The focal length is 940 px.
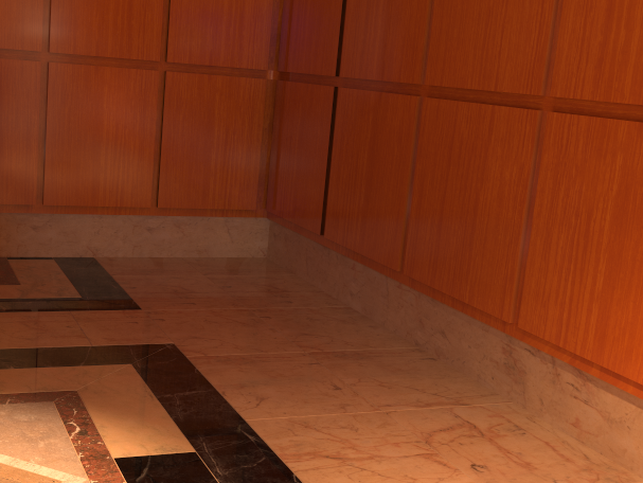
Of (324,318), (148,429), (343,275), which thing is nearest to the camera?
(148,429)

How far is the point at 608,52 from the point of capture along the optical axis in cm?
295

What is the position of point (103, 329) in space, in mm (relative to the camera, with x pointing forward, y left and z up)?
(3801, 896, -363)

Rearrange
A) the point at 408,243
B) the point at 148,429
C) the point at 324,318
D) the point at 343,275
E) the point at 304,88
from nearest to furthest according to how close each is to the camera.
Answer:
the point at 148,429
the point at 408,243
the point at 324,318
the point at 343,275
the point at 304,88

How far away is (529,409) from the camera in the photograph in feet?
11.0

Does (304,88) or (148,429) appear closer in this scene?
(148,429)

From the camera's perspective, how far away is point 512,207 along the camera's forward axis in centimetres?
337

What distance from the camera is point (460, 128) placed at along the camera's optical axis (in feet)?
12.0

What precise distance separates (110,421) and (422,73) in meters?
1.97

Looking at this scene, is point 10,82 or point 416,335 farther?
point 10,82

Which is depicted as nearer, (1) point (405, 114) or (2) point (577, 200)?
(2) point (577, 200)

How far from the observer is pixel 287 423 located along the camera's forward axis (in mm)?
3006

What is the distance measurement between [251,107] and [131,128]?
2.30 ft

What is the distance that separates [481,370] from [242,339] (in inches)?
38.3

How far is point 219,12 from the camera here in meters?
5.11

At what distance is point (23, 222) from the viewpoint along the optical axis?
4936mm

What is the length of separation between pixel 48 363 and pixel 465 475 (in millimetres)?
1530

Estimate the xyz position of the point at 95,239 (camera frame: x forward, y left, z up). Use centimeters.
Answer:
(512, 125, 1)

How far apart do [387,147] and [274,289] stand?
1046 mm

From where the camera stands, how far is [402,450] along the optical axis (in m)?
2.89

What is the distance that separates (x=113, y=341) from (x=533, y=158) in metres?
1.73

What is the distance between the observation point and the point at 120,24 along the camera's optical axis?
4.90 m

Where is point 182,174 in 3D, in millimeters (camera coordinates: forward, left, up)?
(5206, 776, 376)
